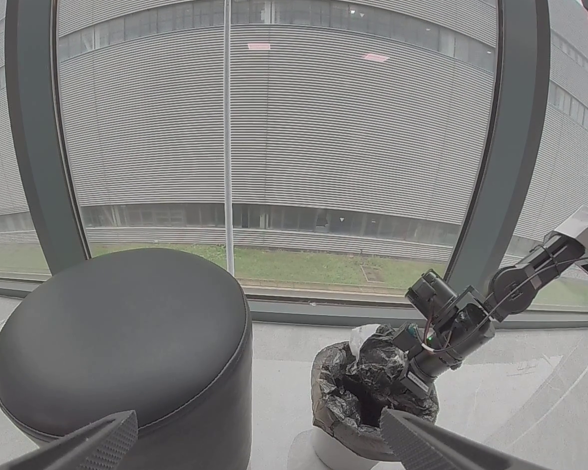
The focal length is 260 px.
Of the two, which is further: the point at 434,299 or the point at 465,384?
the point at 465,384

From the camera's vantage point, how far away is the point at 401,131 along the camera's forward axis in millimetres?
753

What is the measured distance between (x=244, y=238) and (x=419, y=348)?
2.065 feet

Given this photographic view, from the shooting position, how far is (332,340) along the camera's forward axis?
0.830 meters

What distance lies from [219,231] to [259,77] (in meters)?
0.479

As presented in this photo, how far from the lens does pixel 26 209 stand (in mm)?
732

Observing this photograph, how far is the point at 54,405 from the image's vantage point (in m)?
0.121

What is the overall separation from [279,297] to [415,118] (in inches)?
29.25

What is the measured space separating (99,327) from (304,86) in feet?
2.434

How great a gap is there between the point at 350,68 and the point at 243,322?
29.00 inches

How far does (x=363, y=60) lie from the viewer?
67.8 cm

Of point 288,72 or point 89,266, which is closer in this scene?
point 89,266

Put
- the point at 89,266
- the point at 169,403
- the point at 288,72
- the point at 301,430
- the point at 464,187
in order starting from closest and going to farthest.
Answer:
the point at 169,403 < the point at 89,266 < the point at 301,430 < the point at 288,72 < the point at 464,187

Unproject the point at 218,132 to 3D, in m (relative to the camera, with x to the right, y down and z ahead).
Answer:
(-0.209, -0.304, 0.727)

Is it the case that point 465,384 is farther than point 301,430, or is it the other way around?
point 465,384

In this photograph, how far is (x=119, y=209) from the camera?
780mm

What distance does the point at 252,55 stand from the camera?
657 mm

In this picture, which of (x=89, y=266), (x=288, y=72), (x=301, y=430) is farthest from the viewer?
(x=288, y=72)

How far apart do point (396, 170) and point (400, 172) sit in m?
0.015

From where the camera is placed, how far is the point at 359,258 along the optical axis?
898 mm

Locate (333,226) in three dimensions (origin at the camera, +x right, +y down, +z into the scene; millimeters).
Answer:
(129, -28, 851)

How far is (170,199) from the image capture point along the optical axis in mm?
785

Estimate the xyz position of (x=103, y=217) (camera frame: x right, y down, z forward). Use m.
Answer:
(-0.667, -0.090, 0.784)
